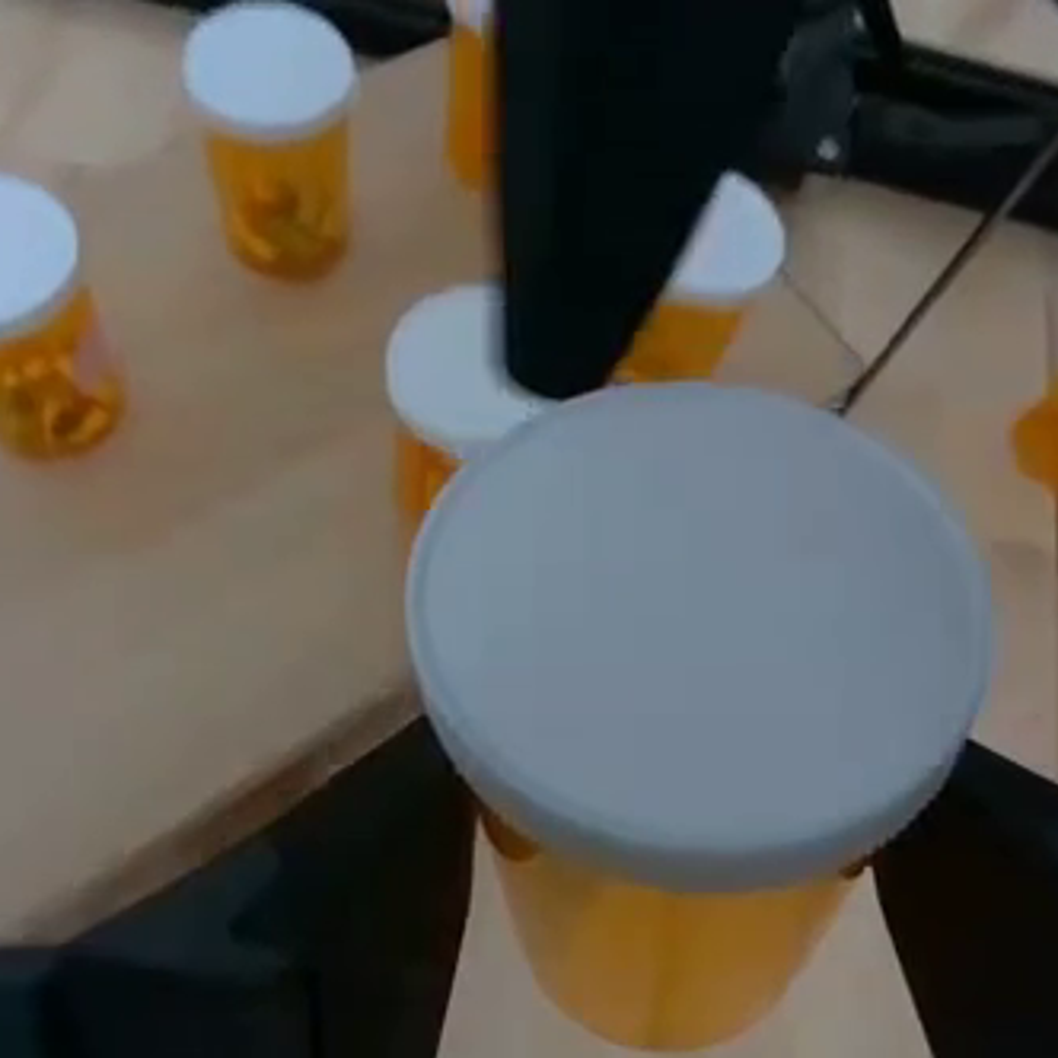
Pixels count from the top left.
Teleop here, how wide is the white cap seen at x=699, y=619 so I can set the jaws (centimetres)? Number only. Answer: 4.4
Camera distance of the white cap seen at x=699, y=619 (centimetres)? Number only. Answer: 7.9
